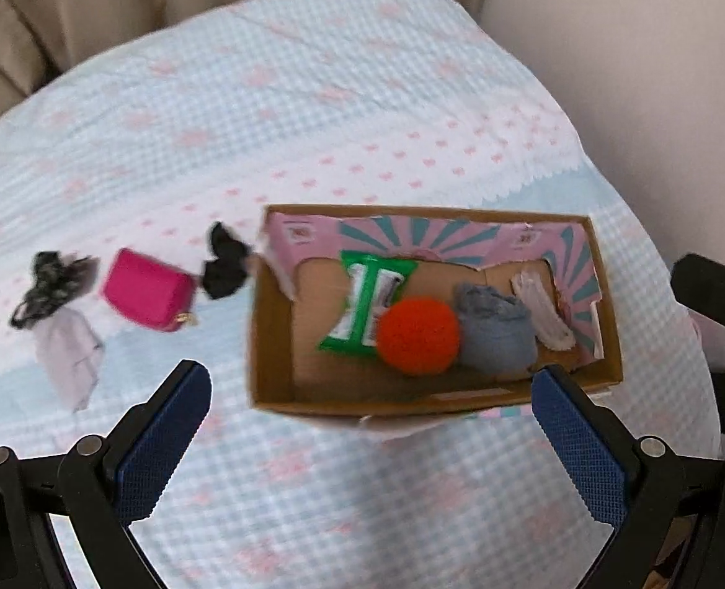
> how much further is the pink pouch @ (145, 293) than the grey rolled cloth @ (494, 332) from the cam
0.049 m.
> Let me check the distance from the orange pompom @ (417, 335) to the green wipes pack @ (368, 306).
0.055 m.
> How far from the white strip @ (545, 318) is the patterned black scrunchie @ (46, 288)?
0.564 m.
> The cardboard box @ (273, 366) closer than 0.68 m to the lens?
Yes.
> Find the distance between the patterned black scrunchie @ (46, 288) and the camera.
0.348 m.
